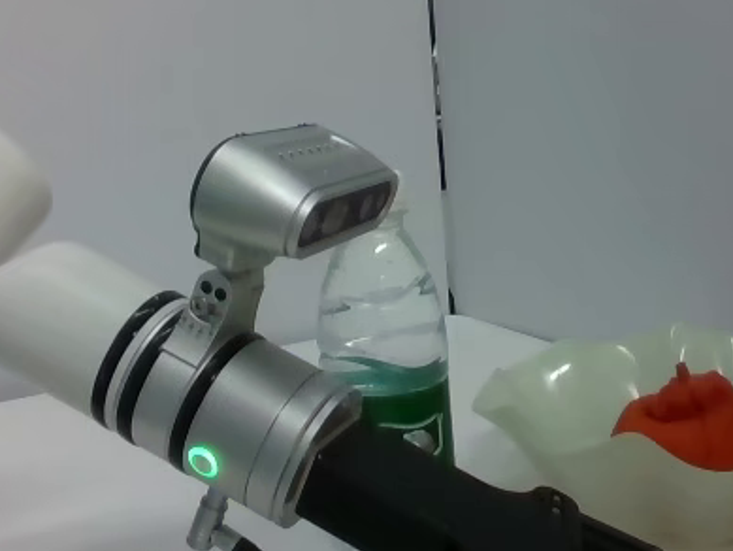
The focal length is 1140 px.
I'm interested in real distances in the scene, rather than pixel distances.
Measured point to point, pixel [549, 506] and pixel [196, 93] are 59.4 cm apart.
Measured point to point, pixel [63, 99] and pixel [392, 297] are 44.7 cm apart.
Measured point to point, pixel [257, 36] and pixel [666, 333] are 41.8 cm apart.
